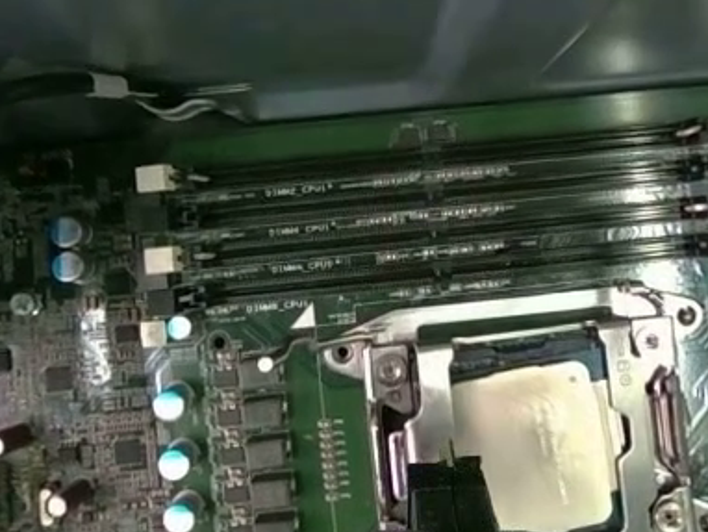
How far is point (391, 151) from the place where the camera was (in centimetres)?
19.6

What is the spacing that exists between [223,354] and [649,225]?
0.119 metres

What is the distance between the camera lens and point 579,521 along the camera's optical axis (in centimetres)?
19.1

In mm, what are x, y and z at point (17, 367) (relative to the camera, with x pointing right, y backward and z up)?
(-88, -202, -27)

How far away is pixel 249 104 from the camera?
189mm

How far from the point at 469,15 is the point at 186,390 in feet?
0.404

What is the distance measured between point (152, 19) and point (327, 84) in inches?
2.46

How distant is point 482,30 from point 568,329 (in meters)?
0.090

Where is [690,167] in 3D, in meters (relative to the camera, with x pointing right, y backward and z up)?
(0.091, -0.191, 0.026)

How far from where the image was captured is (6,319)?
201 millimetres

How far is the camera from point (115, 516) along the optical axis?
7.96 inches

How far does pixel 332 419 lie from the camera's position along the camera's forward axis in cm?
20.0

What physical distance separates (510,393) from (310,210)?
71mm

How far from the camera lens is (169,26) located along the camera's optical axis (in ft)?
0.407

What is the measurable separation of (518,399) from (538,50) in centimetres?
8.8

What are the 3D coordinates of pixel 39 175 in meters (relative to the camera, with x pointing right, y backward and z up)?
(-0.083, -0.200, 0.024)

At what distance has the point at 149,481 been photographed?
202 millimetres

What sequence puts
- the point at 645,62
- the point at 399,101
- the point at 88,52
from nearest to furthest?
the point at 88,52 < the point at 645,62 < the point at 399,101

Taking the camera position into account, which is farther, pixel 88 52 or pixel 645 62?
pixel 645 62

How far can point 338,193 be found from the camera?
19.7cm

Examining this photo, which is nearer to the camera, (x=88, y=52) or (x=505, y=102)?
(x=88, y=52)

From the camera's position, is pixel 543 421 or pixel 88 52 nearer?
pixel 88 52

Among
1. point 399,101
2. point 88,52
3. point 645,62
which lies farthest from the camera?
point 399,101
